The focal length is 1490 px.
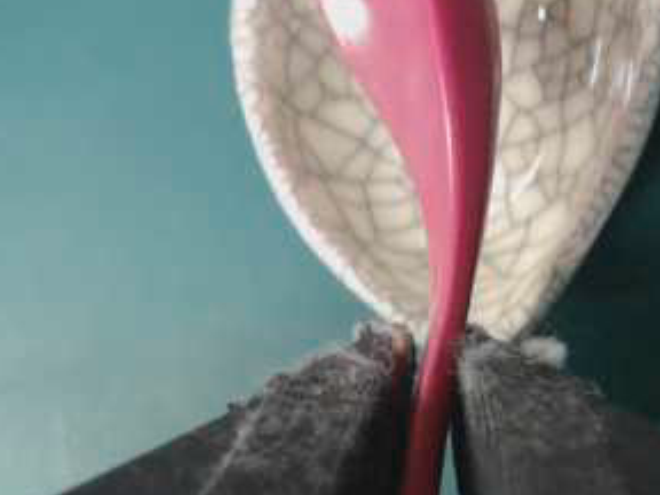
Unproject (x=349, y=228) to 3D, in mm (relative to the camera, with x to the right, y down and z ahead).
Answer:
(3, -3, 201)

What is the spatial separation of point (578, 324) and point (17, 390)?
87 mm

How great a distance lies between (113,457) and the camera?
22.2 centimetres

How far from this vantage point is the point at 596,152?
194mm

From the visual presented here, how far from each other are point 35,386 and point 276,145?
58 millimetres

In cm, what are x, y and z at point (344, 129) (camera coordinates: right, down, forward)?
(0.2, -1.7, 21.5)

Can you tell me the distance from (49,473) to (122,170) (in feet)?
0.164

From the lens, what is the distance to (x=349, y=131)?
8.48 inches

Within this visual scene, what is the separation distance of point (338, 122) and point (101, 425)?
57 millimetres

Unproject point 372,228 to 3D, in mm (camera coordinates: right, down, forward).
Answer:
(6, -3, 203)

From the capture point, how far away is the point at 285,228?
0.750 feet

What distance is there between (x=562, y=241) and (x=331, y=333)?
47mm

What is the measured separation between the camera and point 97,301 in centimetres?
23.4

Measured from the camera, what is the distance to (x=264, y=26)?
21.3 centimetres

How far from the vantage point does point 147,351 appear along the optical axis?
22.7 cm

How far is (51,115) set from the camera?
0.252 m

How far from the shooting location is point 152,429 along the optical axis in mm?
222
